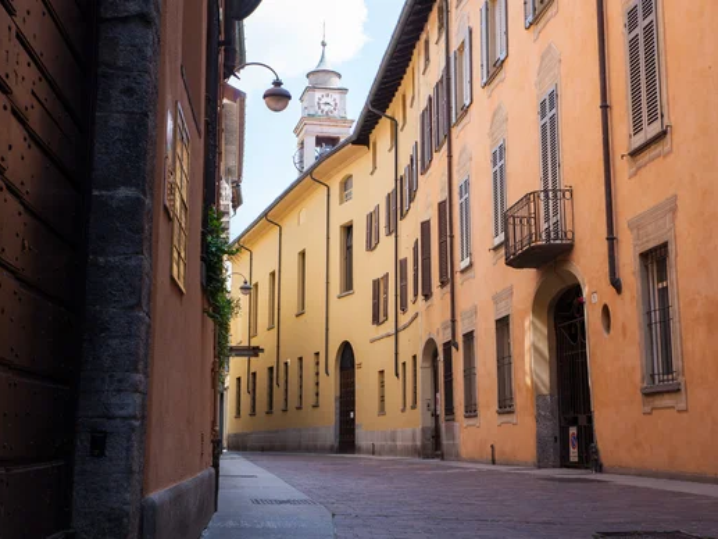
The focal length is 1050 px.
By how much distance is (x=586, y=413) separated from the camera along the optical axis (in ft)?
54.8

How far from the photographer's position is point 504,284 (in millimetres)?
19627

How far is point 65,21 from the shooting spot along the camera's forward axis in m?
3.91

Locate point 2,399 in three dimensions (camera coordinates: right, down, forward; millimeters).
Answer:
(-1072, 390, 3165)

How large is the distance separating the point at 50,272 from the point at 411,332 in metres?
24.3

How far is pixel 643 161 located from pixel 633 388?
298 centimetres

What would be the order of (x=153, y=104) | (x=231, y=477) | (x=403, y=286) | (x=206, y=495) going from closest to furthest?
(x=153, y=104) < (x=206, y=495) < (x=231, y=477) < (x=403, y=286)

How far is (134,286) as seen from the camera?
155 inches

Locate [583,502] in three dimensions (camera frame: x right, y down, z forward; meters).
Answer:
(2.10, 2.17, 9.84)

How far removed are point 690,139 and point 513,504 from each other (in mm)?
5090

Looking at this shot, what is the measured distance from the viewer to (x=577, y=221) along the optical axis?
1617cm

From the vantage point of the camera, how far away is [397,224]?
3027 centimetres

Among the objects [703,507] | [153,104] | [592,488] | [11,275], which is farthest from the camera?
[592,488]

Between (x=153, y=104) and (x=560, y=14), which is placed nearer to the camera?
(x=153, y=104)

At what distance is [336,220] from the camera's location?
37499 millimetres

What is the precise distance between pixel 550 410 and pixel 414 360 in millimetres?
10483

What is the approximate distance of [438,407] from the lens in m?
25.0

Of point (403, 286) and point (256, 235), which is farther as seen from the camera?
point (256, 235)

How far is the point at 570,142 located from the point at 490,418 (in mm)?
6219

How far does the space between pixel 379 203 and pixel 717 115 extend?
21.7 metres

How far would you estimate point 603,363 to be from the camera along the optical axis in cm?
1509

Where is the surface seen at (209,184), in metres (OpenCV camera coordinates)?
(-1.20, -0.69, 8.46)

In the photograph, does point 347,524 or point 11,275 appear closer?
point 11,275
